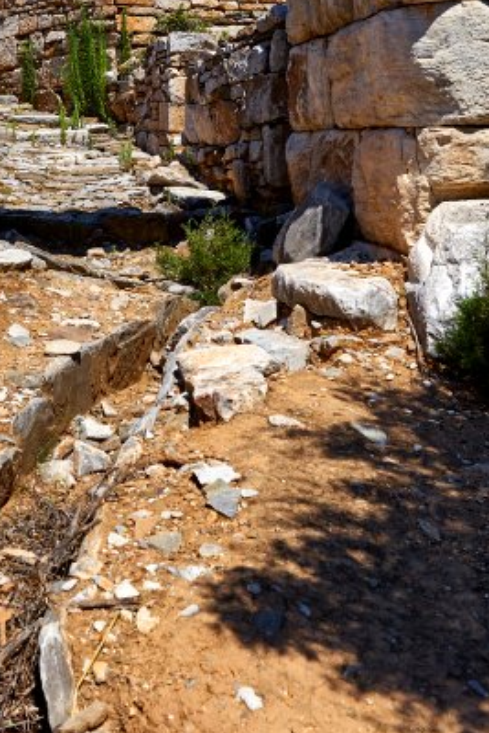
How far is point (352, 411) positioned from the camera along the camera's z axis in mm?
4060

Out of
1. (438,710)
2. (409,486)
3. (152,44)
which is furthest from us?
(152,44)

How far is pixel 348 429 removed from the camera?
3898 mm

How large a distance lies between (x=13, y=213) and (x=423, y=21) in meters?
3.69

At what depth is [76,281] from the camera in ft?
19.5

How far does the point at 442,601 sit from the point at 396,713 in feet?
1.54

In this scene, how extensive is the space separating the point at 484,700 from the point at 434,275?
92.1 inches

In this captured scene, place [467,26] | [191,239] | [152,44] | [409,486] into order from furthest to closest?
[152,44]
[191,239]
[467,26]
[409,486]

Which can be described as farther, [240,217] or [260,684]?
[240,217]

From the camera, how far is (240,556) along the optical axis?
9.92 ft

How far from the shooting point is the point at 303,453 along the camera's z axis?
3670 mm

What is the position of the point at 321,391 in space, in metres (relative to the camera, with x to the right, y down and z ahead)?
(0.29, 0.08, 4.24)

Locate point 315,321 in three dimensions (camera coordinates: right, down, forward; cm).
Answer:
(32, -22, 489)

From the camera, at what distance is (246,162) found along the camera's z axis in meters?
8.02

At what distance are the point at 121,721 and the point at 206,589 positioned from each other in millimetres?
465

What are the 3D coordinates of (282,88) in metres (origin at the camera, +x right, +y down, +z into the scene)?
(0.29, -1.98, 7.37)

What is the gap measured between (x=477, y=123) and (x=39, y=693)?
3234 millimetres

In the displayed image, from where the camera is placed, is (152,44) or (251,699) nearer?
(251,699)

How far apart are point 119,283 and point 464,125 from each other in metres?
2.34

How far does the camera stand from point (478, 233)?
4.66 metres

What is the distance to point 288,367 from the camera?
4466mm

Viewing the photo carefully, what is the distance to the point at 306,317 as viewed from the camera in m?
4.94
